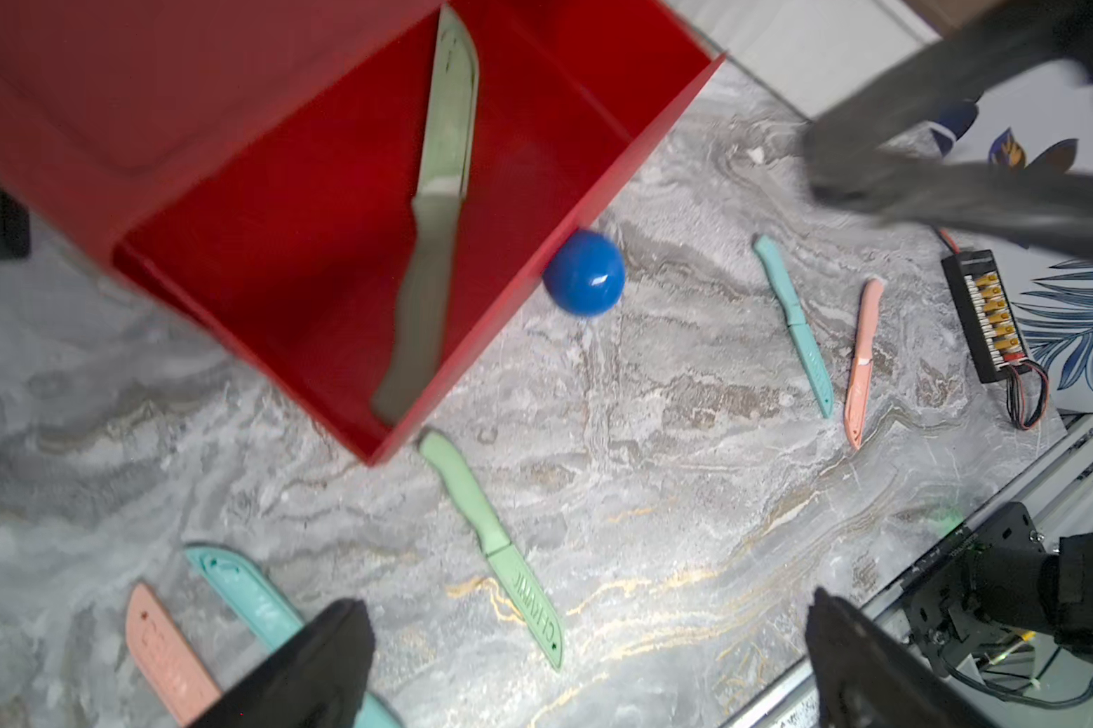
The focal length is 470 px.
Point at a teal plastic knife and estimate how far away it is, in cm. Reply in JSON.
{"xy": [764, 247], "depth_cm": 44.1}
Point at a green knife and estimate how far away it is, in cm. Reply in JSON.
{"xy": [525, 591], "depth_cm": 31.6}
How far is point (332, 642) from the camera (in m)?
0.083
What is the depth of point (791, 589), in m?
0.391
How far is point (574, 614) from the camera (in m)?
0.328
